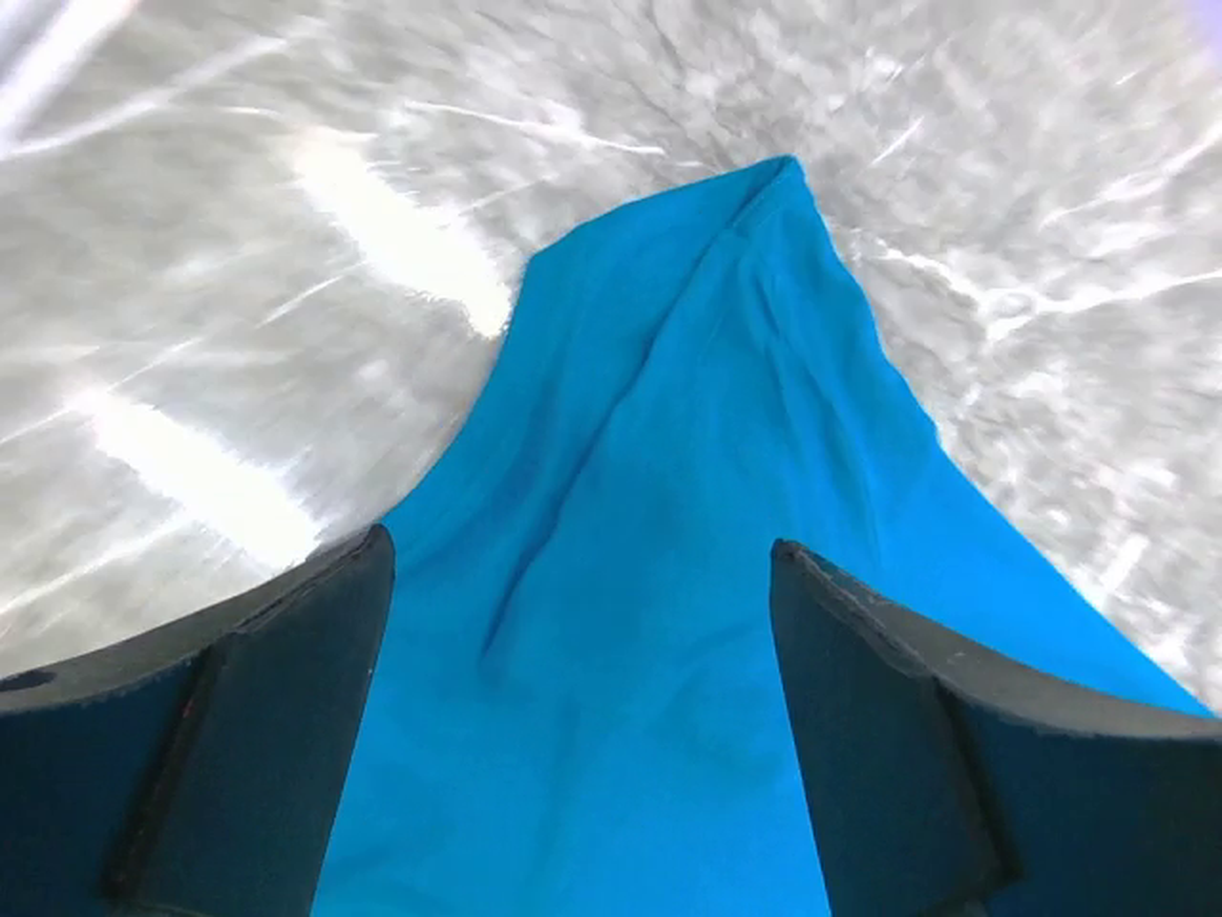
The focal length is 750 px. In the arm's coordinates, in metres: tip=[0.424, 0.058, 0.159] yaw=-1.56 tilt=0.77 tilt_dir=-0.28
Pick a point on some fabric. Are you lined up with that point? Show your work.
Fabric: pixel (575, 746)
Where the gripper would land if it went straight down: (495, 454)
Error right in the image ≈ 0.032 m
Error up in the image ≈ -0.126 m
Image right, in the arm's axes = (cos(yaw), sin(yaw)) = (cos(-1.56), sin(-1.56)) = (0.011, -1.000)
Image up, in the arm's axes = (-sin(yaw), cos(yaw)) = (1.000, 0.011)
Move = error right · image right + error up · image up = 0.032 · (0.011, -1.000) + (-0.126) · (1.000, 0.011) = (-0.126, -0.033) m
Target = tip + move = (0.424, 0.058) + (-0.126, -0.033) = (0.298, 0.025) m
Length of the move = √((-0.126)² + (-0.033)²) = 0.130 m
Lined up (within 0.02 m)? 0.130 ≥ 0.02, so no
